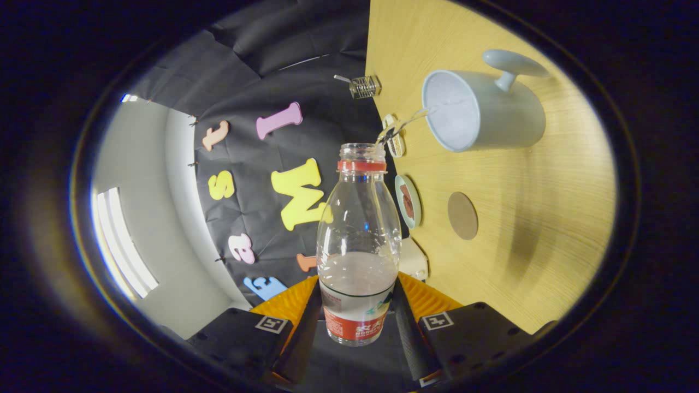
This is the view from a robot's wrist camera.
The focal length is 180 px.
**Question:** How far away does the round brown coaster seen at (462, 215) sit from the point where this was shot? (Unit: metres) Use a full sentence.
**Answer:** The estimated depth of the round brown coaster seen at (462, 215) from the camera is 0.327m.

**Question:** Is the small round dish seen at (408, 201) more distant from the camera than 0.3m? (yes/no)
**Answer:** yes

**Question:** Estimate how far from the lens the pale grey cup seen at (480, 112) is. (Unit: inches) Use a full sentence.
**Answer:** The distance from the camera to the pale grey cup seen at (480, 112) is 3.3in.

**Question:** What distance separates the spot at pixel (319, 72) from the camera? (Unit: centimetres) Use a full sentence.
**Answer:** Along the camera's viewing axis, the spot at pixel (319, 72) is 75.2cm out.

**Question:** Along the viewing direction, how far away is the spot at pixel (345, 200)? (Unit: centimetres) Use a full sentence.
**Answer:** From the lens, the spot at pixel (345, 200) is about 10.3cm away.

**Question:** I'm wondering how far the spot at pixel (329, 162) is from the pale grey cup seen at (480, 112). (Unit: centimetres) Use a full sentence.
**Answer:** The distance separating the pale grey cup seen at (480, 112) and the spot at pixel (329, 162) is roughly 78.9cm.

